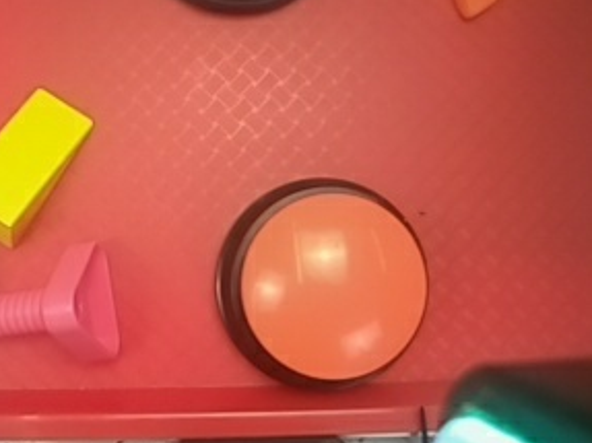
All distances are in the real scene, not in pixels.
distance between pixel column 351, row 19 and pixel column 174, row 202: 11.5 centimeters.
distance from camera to pixel column 174, row 202: 29.4 centimeters.
pixel column 543, row 50 distance from lens: 32.6 centimeters.
distance pixel column 213, row 429 to pixel column 186, row 29: 17.4 centimeters.
